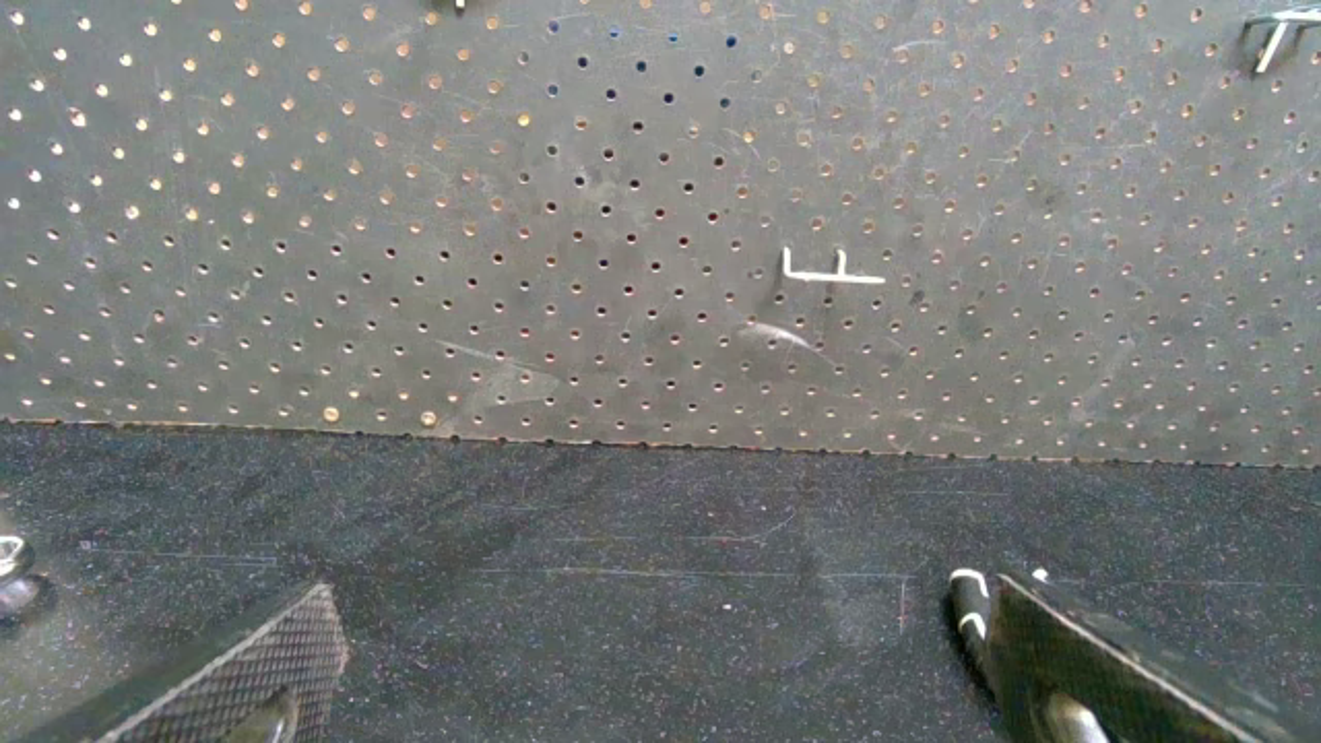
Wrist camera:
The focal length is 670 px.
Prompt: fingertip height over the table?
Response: The tips are 0.151 m up.

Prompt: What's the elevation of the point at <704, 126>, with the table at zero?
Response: Its height is 0.170 m.

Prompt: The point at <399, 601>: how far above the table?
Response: It's 0.000 m up.

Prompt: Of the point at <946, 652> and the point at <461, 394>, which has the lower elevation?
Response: It's the point at <946, 652>.

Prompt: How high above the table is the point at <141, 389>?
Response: Its height is 0.022 m.

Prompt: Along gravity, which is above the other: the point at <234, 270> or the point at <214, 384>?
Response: The point at <234, 270> is higher.

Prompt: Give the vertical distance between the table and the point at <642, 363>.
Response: It's 0.051 m up.

